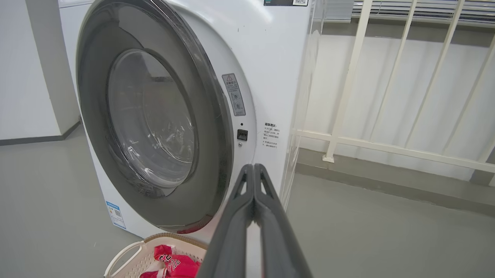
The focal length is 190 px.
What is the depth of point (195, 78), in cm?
28.8
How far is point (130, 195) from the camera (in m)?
0.515
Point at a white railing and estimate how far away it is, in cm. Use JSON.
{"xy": [367, 142], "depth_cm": 103.1}
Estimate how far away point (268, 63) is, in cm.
31.2
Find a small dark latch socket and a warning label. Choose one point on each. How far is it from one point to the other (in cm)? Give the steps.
Small dark latch socket: at (242, 134), depth ≈ 38.9 cm
Warning label: at (233, 95), depth ≈ 37.0 cm
Difference in the image plane ≈ 7.8 cm
Depth difference = 38.9 - 37.0 = 1.9 cm
Distance = sqrt(difference in the image plane^2 + depth difference^2) = sqrt(7.8^2 + 1.9^2) = 8.0 cm
